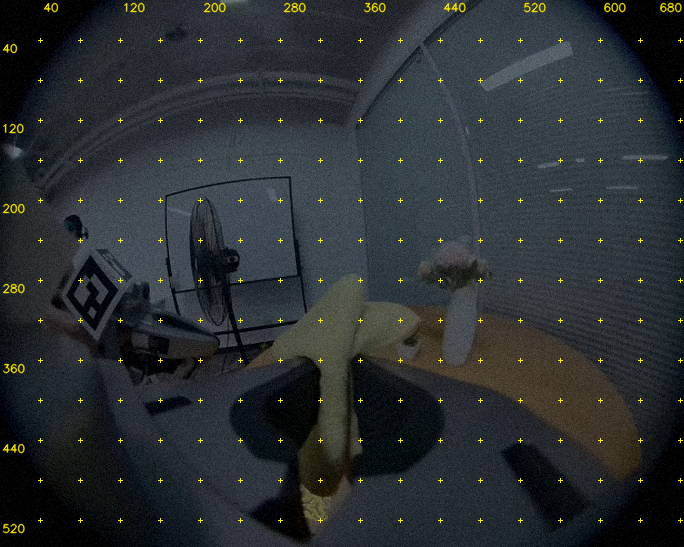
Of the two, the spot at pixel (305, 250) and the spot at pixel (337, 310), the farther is the spot at pixel (305, 250).
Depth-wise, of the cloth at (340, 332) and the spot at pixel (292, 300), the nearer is the cloth at (340, 332).
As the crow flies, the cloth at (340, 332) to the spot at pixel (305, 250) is 156.0 cm.
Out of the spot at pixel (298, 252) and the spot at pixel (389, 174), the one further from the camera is the spot at pixel (298, 252).
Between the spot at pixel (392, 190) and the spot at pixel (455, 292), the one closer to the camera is the spot at pixel (455, 292).
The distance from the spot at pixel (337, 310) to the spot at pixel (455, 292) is 32.6 cm.
